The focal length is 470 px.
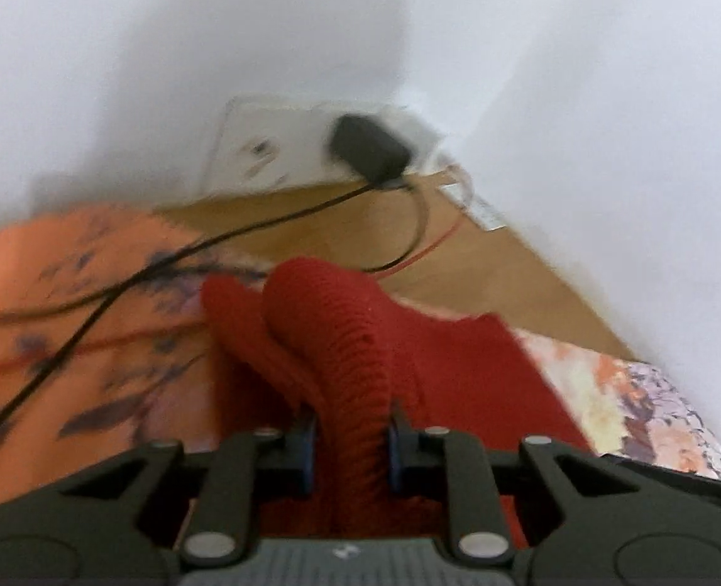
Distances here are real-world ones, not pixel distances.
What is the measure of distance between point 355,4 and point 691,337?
56.2 centimetres

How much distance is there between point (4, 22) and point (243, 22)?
0.514 feet

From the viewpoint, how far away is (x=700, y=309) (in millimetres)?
494

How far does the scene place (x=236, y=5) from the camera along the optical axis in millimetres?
249

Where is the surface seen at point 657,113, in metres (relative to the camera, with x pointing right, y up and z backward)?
(0.372, 0.224, -0.467)

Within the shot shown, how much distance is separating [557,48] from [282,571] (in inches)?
25.55

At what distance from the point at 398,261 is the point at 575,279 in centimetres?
31.3

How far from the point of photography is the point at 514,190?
0.625 m

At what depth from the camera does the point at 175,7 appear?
222 millimetres

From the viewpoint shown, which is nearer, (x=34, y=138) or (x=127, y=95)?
(x=34, y=138)

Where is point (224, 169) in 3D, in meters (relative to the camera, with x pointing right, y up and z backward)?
(-0.108, 0.099, -0.355)

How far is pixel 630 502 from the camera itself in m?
0.063

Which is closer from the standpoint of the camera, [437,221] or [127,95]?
[127,95]

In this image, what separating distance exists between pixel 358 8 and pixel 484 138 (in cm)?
35.7

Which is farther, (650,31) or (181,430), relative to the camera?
(650,31)

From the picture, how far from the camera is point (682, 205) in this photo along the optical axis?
48.1 cm

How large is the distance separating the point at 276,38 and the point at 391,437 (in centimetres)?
29.3

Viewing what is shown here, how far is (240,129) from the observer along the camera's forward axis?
33.7cm

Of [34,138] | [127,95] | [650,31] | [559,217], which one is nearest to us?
[34,138]

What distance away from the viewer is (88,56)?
0.206 m

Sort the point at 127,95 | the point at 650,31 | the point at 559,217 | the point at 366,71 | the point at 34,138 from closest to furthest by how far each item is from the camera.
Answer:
the point at 34,138 → the point at 127,95 → the point at 366,71 → the point at 650,31 → the point at 559,217

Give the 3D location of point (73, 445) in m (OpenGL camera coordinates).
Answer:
(-0.137, -0.073, -0.185)

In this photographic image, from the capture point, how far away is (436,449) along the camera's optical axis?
10.0cm
